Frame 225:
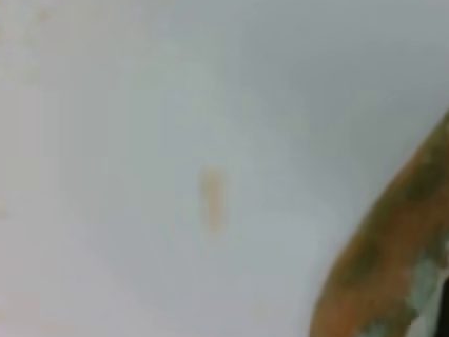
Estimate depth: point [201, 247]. 0.156m
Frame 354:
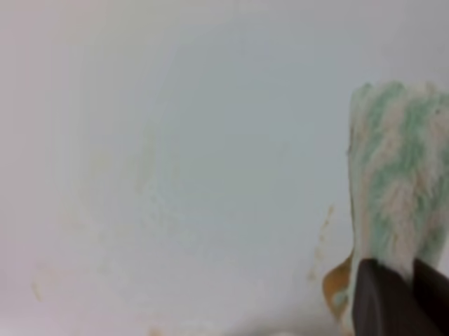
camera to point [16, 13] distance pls 0.295m
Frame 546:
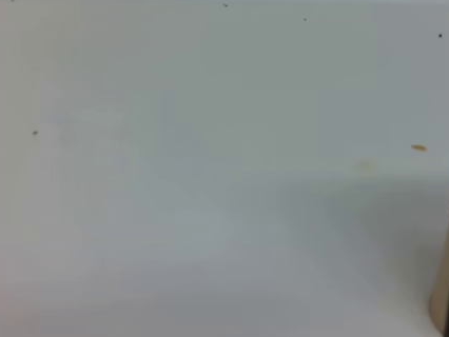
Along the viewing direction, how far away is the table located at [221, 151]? 0.409m
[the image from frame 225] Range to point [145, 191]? 0.158m
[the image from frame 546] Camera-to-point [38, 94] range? 0.434m
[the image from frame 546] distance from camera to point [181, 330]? 0.302m
